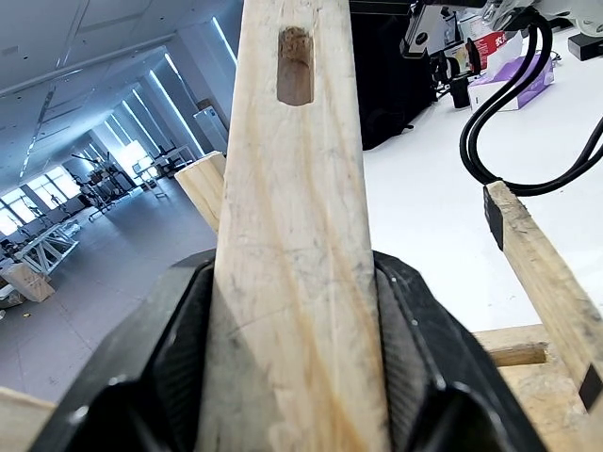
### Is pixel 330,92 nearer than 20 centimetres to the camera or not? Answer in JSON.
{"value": true}

